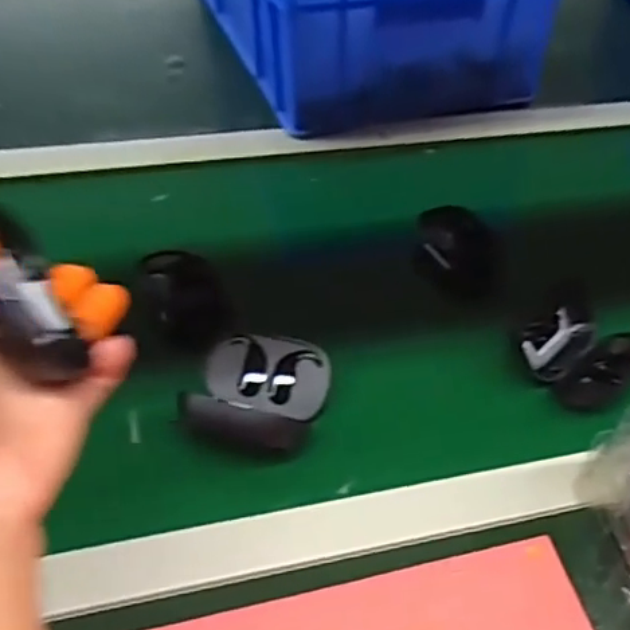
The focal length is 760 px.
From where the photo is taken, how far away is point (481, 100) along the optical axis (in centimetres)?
82.5

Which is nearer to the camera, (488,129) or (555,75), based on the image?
(488,129)

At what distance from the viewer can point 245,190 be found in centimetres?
75.8

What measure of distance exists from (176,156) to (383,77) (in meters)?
0.213

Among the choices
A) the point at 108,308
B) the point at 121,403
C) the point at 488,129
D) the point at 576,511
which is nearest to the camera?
the point at 108,308

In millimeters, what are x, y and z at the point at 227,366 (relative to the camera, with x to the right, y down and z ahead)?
(-62, 39, 566)

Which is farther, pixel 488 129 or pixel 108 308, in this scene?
pixel 488 129

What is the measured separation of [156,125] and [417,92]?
0.286m

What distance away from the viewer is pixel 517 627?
0.417 meters

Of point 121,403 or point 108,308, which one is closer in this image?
point 108,308

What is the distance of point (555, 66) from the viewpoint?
3.648 feet

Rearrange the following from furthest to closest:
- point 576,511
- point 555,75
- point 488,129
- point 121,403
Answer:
point 555,75
point 488,129
point 121,403
point 576,511

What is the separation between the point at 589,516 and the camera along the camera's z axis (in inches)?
18.96

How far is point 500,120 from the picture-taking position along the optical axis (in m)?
0.831

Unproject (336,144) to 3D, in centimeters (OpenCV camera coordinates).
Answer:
(2.5, -16.5, 79.3)

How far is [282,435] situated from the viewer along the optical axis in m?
0.510

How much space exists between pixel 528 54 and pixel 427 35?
0.404 feet

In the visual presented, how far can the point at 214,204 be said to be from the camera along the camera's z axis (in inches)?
29.26

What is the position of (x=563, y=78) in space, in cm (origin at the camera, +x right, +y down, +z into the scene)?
(35.7, -33.2, 111.1)

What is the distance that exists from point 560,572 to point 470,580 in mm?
56

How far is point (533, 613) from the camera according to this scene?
16.60 inches

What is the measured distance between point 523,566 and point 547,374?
169mm

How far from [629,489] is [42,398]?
1.081 feet
